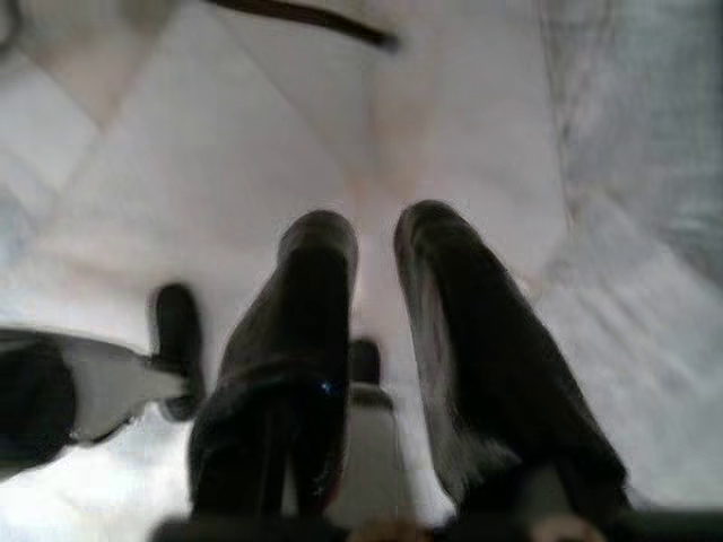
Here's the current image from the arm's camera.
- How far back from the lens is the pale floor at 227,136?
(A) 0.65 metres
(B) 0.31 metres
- (A) 0.65 metres
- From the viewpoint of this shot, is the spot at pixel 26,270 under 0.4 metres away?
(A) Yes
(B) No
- (B) No
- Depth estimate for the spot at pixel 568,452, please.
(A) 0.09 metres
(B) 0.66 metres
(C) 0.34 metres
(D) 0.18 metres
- (A) 0.09 metres
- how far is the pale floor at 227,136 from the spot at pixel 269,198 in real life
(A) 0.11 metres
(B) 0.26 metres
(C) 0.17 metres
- (A) 0.11 metres
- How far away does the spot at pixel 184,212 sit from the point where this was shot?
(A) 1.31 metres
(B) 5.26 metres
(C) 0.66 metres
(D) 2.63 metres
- (C) 0.66 metres
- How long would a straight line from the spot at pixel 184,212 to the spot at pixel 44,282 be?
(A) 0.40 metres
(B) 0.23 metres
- (B) 0.23 metres
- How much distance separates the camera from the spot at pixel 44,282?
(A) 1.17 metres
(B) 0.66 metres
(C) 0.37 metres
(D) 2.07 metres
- (B) 0.66 metres
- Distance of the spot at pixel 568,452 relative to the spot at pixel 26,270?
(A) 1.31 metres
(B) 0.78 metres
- (B) 0.78 metres
